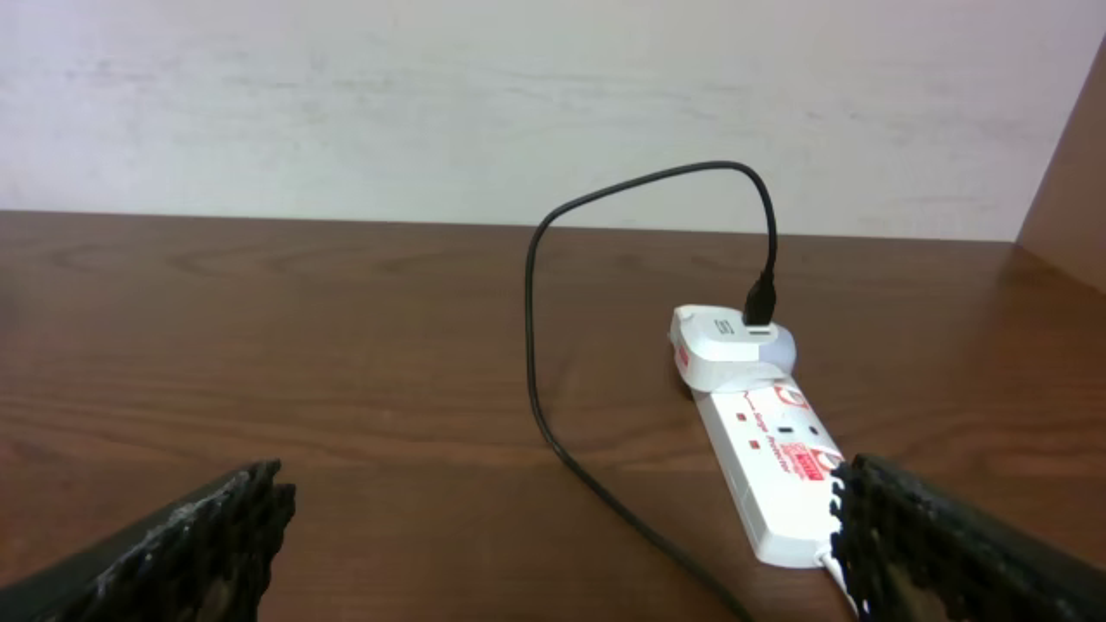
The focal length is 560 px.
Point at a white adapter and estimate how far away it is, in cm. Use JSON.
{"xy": [778, 451], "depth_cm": 29.5}
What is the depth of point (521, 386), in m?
0.386
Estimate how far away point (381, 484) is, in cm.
30.8
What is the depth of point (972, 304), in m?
0.505
